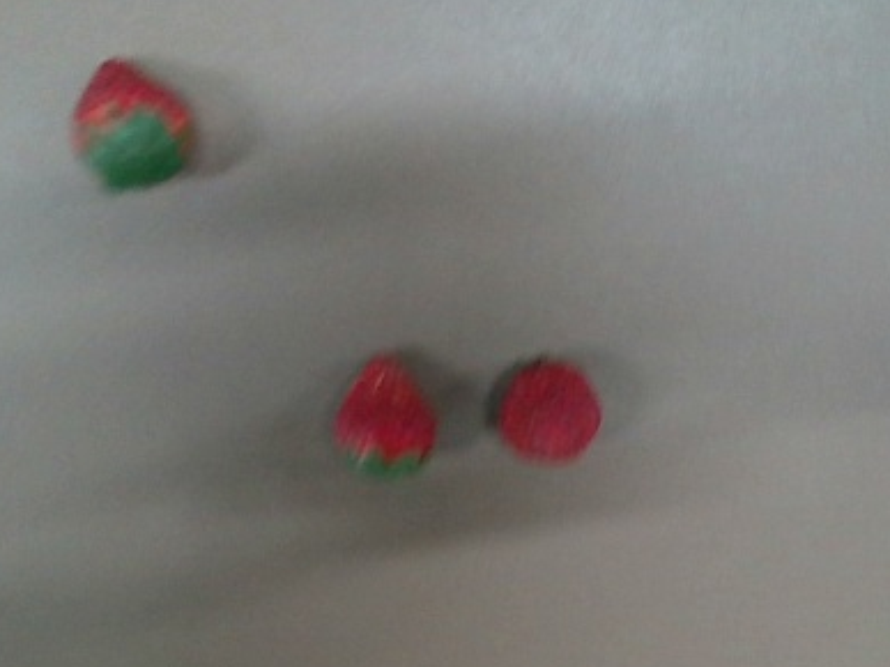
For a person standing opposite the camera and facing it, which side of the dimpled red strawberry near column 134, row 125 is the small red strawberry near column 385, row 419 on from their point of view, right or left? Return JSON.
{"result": "left"}
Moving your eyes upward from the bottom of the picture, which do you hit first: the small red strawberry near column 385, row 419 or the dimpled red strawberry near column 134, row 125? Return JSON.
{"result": "the small red strawberry"}
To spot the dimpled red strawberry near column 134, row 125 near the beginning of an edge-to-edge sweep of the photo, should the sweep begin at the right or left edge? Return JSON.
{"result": "left"}
